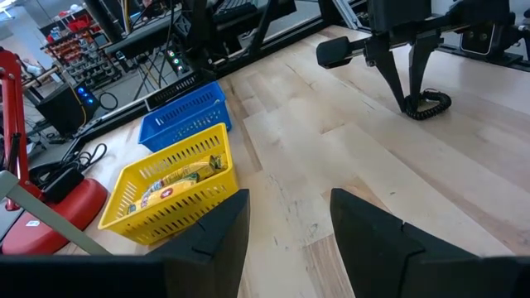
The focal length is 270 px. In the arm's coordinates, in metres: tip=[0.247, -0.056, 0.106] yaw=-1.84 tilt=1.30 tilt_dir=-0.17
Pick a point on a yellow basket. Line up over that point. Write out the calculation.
Yellow basket: pixel (164, 218)
Going straight down, the gripper lands: below the picture
Offset right in the picture ≈ -0.167 m
Offset up in the picture ≈ 0.114 m
Picture right, in the arm's axes = (cos(yaw), sin(yaw)) = (cos(-1.84), sin(-1.84)) = (-0.266, -0.964)
Picture up, in the arm's axes = (-sin(yaw), cos(yaw)) = (0.964, -0.266)
Move = offset right × picture right + offset up × picture up = -0.167 × (-0.266, -0.964) + 0.114 × (0.964, -0.266) = (0.154, 0.131) m
Goal = tip + move = (0.247, -0.056) + (0.154, 0.131) = (0.401, 0.075) m
Length of the move = √(0.154² + 0.131²) = 0.202 m
Lined up to begin with (within 0.02 m)? 0.202 ≥ 0.02, so no
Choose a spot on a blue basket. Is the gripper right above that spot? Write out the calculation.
Blue basket: pixel (192, 116)
Going straight down, the gripper lands: below the picture
Offset right in the picture ≈ -0.161 m
Offset up in the picture ≈ 0.289 m
Picture right, in the arm's axes = (cos(yaw), sin(yaw)) = (cos(-1.84), sin(-1.84)) = (-0.266, -0.964)
Picture up, in the arm's axes = (-sin(yaw), cos(yaw)) = (0.964, -0.266)
Move = offset right × picture right + offset up × picture up = -0.161 × (-0.266, -0.964) + 0.289 × (0.964, -0.266) = (0.321, 0.078) m
Goal = tip + move = (0.247, -0.056) + (0.321, 0.078) = (0.568, 0.022) m
Length of the move = √(0.321² + 0.078²) = 0.330 m
Lined up (within 0.02 m)? 0.330 ≥ 0.02, so no
